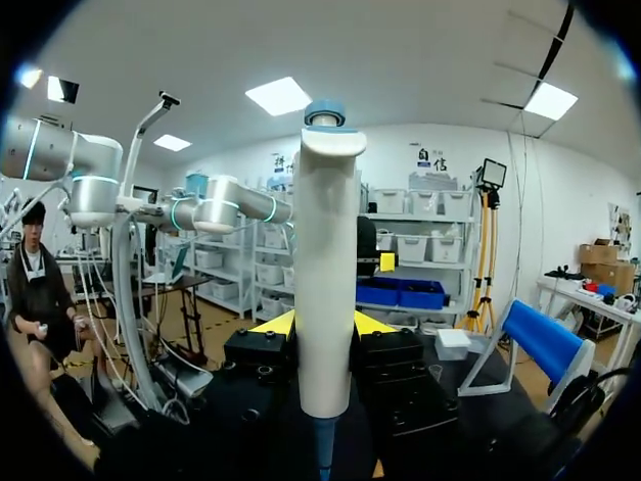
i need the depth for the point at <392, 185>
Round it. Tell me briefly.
Around 2.4 metres.
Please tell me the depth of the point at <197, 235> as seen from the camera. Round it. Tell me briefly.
Approximately 3.0 metres.
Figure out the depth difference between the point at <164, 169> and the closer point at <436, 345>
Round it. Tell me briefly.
The point at <164, 169> is farther by 3.7 metres.
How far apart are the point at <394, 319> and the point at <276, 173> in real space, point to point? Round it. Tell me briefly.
About 2.5 metres, straight-line.
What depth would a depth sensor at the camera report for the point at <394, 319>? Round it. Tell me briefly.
Estimated at 2.1 metres.
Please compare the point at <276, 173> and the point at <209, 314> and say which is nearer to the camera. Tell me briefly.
That's the point at <209, 314>.
